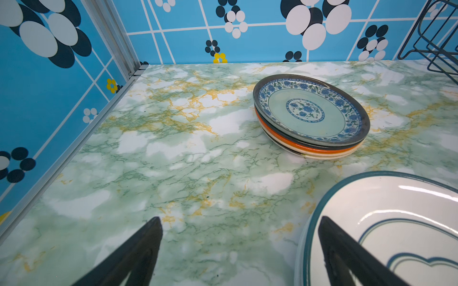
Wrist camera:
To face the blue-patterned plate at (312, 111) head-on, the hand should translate 4.3 inches to the right and 0.4 inches up.
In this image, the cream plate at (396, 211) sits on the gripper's right.
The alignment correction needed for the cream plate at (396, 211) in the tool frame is 5.3 inches to the right and 1.1 inches down.
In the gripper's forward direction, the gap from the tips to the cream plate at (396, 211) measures 1.2 inches.
